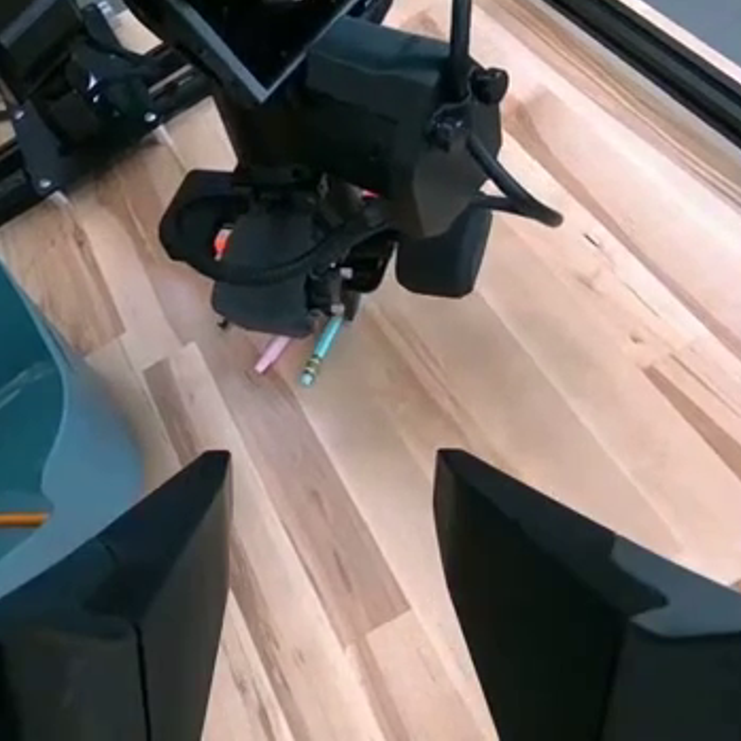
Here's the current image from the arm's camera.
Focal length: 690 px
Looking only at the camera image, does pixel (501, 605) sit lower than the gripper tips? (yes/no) yes
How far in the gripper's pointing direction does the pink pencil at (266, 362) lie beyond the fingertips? about 34.1 cm
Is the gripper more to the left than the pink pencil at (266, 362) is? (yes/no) no
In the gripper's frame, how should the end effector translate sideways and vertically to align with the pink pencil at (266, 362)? 1.7 cm left, 11.0 cm down
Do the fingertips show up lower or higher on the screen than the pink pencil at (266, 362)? lower
